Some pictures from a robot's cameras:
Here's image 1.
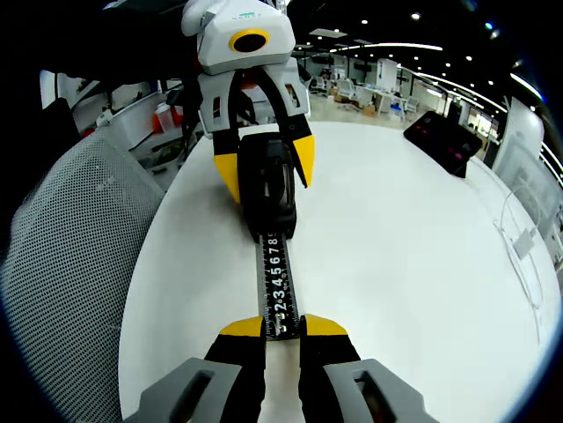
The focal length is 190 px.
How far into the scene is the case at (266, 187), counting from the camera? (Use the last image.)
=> 6.0 inches
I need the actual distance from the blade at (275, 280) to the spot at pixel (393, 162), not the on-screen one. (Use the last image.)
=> 12.0 inches
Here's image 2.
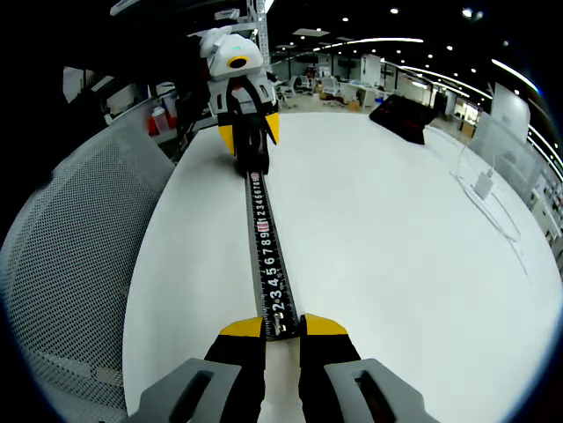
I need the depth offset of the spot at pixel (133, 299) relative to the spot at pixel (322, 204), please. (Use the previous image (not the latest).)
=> -3.6 inches
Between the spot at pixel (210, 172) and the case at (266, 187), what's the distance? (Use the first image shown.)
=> 7.4 inches
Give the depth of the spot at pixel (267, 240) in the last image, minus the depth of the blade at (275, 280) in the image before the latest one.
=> 1.6 inches
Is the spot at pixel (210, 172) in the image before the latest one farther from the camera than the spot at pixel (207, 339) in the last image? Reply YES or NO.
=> YES
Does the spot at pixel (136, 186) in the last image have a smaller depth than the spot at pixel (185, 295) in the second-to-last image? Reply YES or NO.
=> NO
